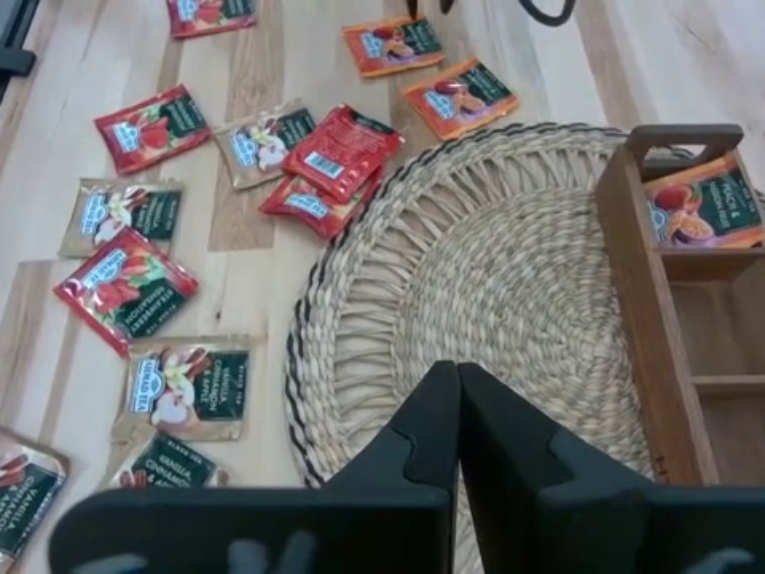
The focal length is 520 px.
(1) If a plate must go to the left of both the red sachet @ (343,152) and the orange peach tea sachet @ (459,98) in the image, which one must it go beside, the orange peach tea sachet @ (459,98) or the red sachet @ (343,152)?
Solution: The red sachet
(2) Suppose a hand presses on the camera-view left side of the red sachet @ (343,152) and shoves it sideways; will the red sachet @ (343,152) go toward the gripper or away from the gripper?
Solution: Toward the gripper
